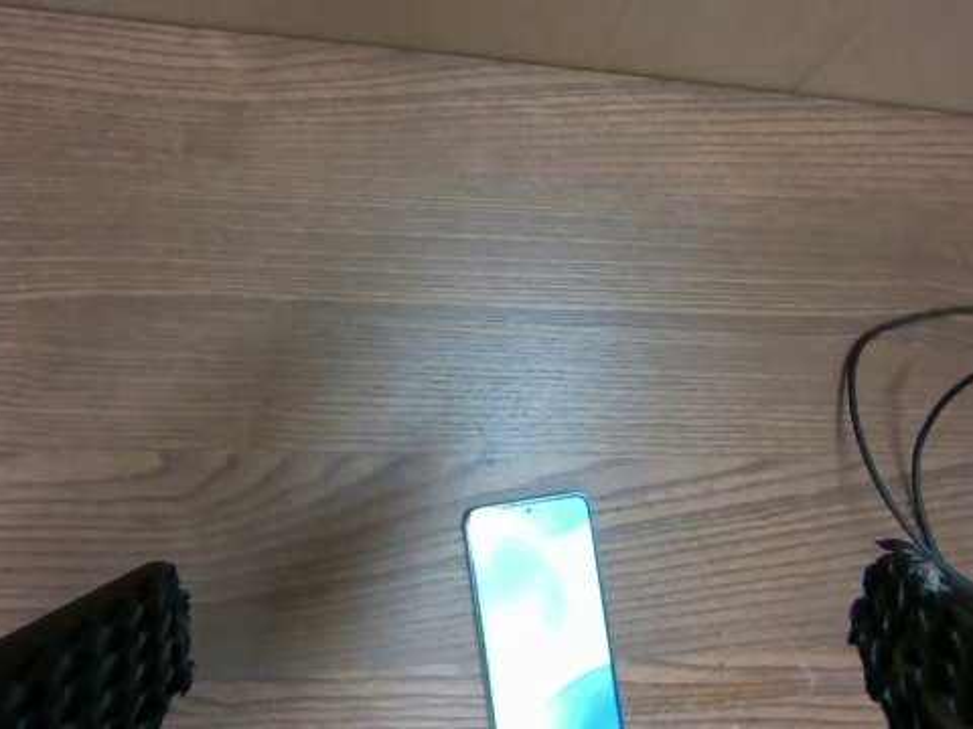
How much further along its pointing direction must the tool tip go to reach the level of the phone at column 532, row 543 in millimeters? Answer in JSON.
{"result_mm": 230}
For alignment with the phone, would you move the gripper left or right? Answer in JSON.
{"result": "right"}
